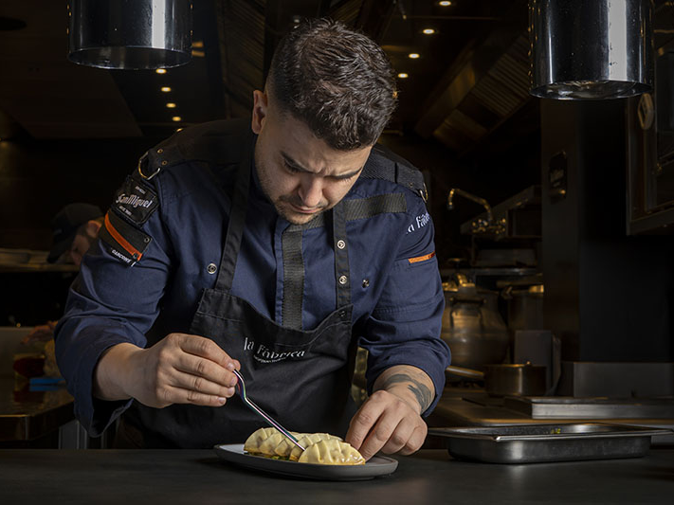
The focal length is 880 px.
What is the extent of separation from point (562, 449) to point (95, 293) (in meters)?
0.81

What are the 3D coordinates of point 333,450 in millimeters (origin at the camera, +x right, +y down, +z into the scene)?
(-5, 264, 1177)

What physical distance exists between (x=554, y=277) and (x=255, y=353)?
1.77 m

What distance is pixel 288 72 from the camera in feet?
4.68

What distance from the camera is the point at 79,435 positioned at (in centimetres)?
279

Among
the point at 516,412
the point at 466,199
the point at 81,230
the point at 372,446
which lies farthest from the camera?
the point at 466,199

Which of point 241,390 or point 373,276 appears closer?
point 241,390

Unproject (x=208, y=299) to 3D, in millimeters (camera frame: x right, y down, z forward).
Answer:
(-233, 86, 1595)

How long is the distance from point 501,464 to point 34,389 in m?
2.28

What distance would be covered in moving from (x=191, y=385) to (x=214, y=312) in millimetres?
357

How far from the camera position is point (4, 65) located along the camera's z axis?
17.3 ft

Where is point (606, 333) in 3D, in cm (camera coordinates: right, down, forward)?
(89, 27, 291)

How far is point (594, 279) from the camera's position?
9.57 feet

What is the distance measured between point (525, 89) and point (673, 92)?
1968mm

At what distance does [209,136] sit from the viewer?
171cm

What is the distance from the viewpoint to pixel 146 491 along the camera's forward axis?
1.05m

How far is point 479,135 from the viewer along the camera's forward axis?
5831 millimetres

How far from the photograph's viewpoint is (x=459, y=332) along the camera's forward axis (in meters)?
3.35

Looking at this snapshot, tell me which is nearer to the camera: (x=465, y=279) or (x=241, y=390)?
(x=241, y=390)

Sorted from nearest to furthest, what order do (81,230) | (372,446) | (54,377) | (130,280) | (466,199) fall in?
1. (372,446)
2. (130,280)
3. (54,377)
4. (81,230)
5. (466,199)

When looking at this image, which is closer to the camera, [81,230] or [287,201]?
[287,201]

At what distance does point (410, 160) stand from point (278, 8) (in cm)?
353

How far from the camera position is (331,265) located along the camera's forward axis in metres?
1.67
